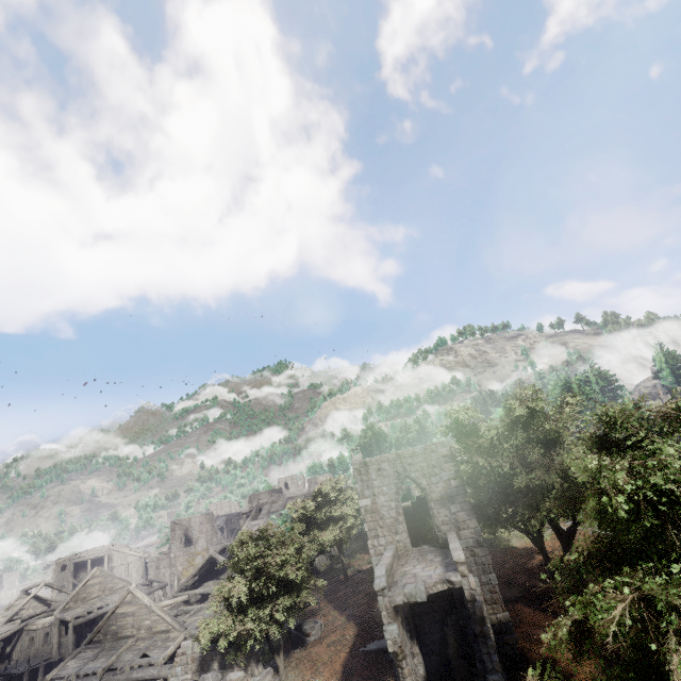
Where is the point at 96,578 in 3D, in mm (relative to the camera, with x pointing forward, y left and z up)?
(38844, 27858, -27130)

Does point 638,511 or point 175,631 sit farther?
point 175,631

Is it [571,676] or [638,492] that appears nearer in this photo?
[638,492]

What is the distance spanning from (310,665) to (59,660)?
31.9 m

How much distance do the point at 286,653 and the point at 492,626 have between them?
41.7 ft

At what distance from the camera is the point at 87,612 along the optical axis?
1447 inches

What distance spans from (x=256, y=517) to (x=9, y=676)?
82.9 ft

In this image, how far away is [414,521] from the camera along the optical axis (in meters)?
23.7

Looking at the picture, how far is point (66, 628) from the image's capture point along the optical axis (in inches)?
1431

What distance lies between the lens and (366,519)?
63.7 feet

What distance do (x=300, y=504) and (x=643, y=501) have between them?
101ft

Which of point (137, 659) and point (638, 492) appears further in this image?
point (137, 659)

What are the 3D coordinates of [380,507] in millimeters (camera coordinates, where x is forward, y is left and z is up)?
(19469, -2281, -9521)

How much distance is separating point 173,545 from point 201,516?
591 cm

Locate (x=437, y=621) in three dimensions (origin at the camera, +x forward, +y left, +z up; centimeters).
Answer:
(1717, -491, -1419)

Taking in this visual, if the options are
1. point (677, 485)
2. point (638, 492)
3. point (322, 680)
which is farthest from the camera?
point (322, 680)

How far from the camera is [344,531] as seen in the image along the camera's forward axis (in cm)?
2752

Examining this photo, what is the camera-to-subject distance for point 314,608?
26109 mm

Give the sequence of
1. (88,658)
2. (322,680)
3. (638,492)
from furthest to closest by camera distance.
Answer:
(88,658) > (322,680) > (638,492)

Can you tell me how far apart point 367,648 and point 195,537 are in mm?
44469

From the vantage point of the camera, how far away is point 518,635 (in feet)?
57.9

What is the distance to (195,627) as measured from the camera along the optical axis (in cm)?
2334

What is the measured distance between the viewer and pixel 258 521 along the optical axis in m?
42.9
